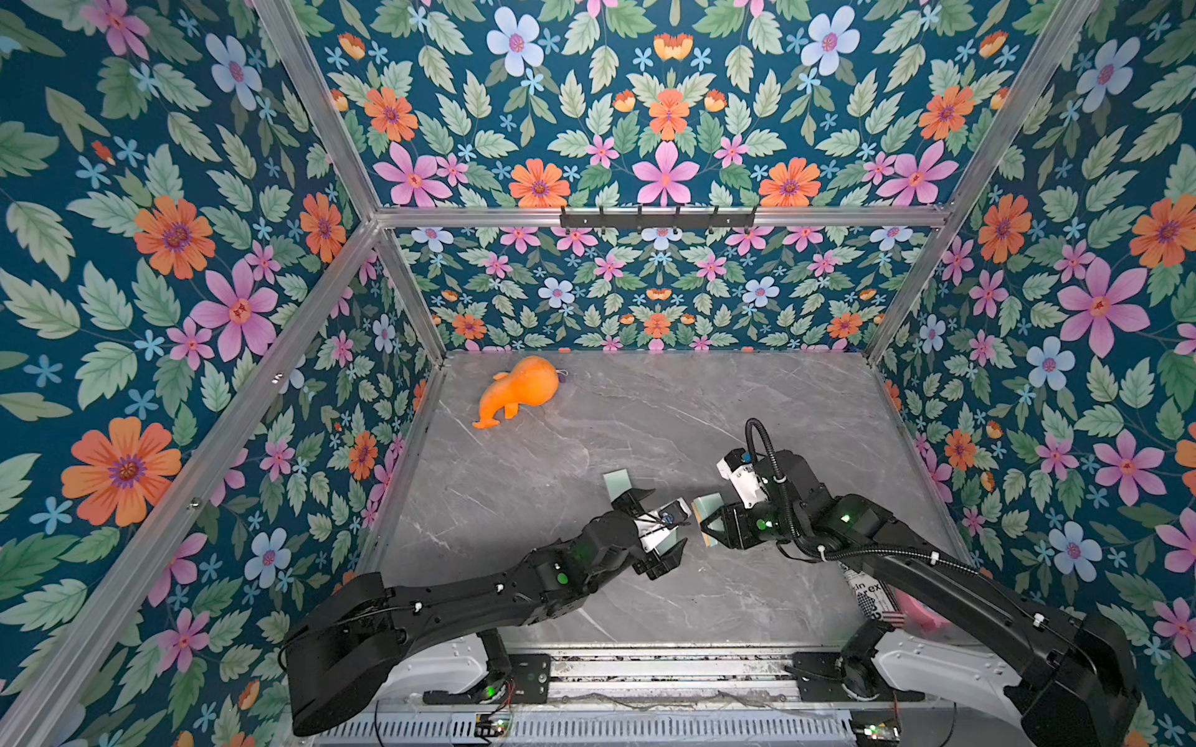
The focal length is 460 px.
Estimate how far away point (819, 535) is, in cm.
56.5
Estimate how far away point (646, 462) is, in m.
1.024
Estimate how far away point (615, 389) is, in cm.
115.4
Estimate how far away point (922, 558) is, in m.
0.491
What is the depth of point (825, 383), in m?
1.159
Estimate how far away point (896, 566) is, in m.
0.508
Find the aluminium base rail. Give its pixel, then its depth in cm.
(711, 679), 76.4 cm
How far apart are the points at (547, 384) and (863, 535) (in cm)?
75.7
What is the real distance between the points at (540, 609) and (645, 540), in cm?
19.2
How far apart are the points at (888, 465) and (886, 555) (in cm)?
57.9
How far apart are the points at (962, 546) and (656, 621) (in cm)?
66.1
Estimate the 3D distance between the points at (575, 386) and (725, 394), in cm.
38.0
